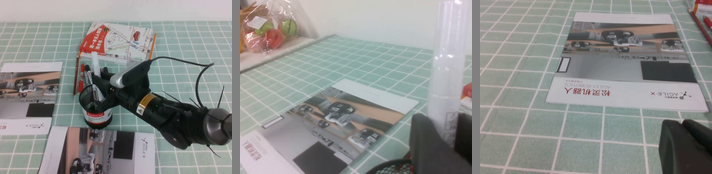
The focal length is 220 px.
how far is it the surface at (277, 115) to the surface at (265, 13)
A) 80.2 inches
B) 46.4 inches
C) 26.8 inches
C) 26.8 inches

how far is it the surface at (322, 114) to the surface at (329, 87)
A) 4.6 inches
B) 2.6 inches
A) 4.6 inches

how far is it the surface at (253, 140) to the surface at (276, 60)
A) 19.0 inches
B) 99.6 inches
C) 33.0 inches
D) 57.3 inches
A) 19.0 inches

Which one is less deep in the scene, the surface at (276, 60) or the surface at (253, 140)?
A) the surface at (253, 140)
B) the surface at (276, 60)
A) the surface at (253, 140)

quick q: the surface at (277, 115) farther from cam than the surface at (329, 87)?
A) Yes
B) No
B) No

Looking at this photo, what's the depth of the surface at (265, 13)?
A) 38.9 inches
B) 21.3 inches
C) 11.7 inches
A) 38.9 inches

